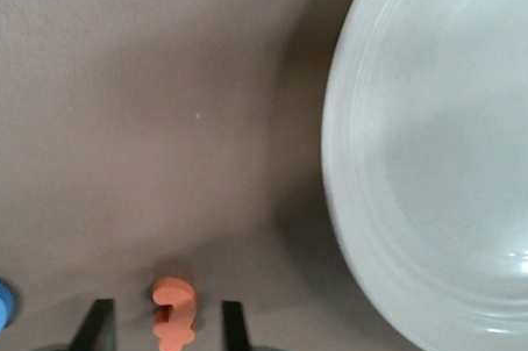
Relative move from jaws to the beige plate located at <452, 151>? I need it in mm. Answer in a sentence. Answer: To land the fingertips on the beige plate located at <452, 151>, translate the gripper 104 mm right, 64 mm up and 7 mm forward.
